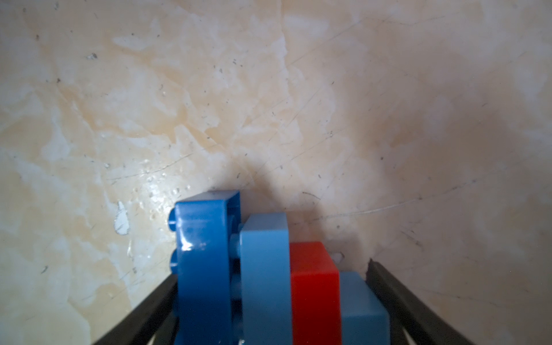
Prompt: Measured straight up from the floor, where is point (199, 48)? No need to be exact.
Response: 0 centimeters.

